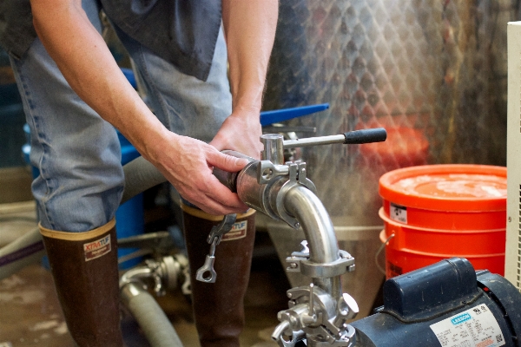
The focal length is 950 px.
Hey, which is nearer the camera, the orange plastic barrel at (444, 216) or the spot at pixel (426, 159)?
orange plastic barrel at (444, 216)

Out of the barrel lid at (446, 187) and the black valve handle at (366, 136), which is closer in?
black valve handle

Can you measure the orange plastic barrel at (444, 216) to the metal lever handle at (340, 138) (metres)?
0.63

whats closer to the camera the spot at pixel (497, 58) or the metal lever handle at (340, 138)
metal lever handle at (340, 138)

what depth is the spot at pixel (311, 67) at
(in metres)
2.36

